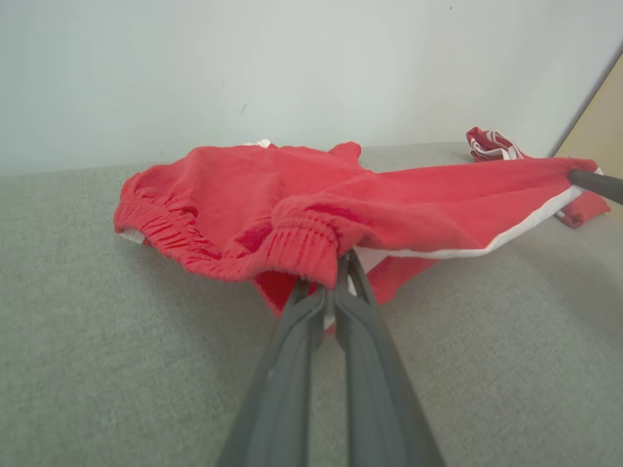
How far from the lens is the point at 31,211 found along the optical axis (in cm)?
24.4

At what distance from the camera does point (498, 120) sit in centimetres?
84.7

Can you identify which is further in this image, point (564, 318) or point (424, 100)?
point (424, 100)

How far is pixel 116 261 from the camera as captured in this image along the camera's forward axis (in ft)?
0.712

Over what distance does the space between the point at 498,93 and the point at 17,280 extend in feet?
3.169

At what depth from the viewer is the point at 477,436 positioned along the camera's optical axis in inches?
6.80

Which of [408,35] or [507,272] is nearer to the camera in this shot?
[507,272]

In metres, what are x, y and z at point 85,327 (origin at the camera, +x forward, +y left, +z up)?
(0.175, 0.127, -0.053)

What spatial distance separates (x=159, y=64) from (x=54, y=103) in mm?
129

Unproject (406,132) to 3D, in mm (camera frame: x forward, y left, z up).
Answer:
(694, -211, 224)

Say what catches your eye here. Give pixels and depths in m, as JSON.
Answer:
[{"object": "pale wall", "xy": [235, 65], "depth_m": 0.446}]

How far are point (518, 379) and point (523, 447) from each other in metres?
0.048

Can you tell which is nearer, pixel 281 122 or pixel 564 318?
pixel 564 318

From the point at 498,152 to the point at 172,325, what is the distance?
19.17 inches

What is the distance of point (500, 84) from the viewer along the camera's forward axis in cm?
76.6

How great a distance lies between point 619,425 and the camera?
0.195 metres

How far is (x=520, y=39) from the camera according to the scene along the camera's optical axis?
708 mm

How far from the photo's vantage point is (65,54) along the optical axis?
0.350 m
